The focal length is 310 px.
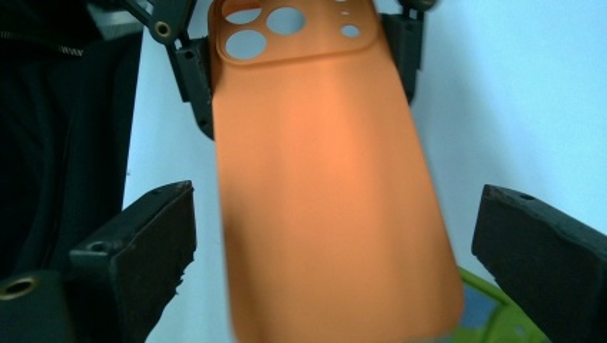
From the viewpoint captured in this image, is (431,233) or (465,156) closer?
(431,233)

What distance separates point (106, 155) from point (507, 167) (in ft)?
0.924

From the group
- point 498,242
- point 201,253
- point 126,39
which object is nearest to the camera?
point 498,242

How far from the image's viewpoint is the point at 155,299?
0.067 meters

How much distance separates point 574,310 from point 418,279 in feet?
0.157

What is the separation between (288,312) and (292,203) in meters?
0.037

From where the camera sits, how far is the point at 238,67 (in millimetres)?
131

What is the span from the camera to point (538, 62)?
213 millimetres

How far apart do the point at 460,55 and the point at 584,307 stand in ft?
0.654

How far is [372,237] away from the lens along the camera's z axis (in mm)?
110

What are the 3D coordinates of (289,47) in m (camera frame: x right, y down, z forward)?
(-0.006, -0.054, 0.135)

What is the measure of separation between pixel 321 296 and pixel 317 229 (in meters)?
0.023

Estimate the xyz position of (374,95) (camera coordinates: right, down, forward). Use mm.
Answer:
(29, -31, 127)

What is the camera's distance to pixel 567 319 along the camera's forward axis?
0.212ft

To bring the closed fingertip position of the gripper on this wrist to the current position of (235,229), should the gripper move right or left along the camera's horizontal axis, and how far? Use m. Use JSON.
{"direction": "left", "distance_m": 0.033}

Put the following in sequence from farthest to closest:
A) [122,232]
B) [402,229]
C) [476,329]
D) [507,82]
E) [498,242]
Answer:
[507,82] > [476,329] > [402,229] > [498,242] > [122,232]

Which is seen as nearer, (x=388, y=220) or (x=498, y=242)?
(x=498, y=242)

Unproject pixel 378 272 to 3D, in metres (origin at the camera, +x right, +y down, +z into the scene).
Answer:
(0.026, 0.035, 0.107)

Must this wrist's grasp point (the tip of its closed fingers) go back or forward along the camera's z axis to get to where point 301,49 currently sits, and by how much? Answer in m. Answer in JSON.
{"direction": "forward", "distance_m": 0.022}

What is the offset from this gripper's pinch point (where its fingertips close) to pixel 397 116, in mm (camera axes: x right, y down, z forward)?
(29, -28, 11)

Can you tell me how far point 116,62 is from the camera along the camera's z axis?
274mm

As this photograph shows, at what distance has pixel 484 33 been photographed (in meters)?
0.224

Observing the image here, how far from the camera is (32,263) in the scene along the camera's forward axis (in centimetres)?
20.9

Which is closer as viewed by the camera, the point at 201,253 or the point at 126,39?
the point at 201,253

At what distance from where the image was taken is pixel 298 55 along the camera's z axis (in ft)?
0.440

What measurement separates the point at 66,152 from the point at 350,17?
23.4 cm

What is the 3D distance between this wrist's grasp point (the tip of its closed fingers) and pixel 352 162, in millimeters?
15
